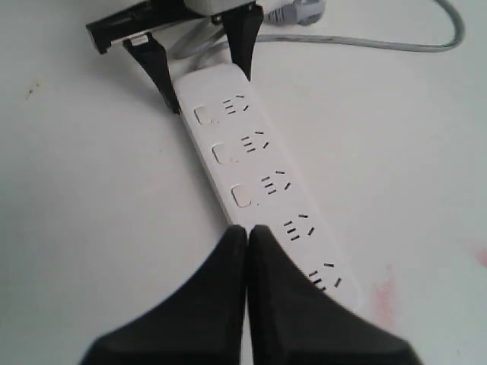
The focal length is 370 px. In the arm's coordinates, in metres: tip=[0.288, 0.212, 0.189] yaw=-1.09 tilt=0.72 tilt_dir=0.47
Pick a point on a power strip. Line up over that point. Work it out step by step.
Power strip: pixel (254, 176)
Where the gripper would land: (236, 295)
Error right in the picture ~ 0.013 m
Error up in the picture ~ 0.094 m
Picture right, in the arm's axes = (cos(yaw), sin(yaw)) = (cos(-1.09), sin(-1.09)) = (0.462, -0.887)
Picture up, in the arm's axes = (-sin(yaw), cos(yaw)) = (0.887, 0.462)
Move = error right * picture right + error up * picture up = 0.013 * (0.462, -0.887) + 0.094 * (0.887, 0.462) = (0.089, 0.032) m
Goal = tip + move = (0.288, 0.212) + (0.089, 0.032) = (0.377, 0.244) m
Distance to move = sqrt(0.089**2 + 0.032**2) = 0.095 m
Lined up before moving (within 0.02 m)? 0.095 >= 0.02, so no
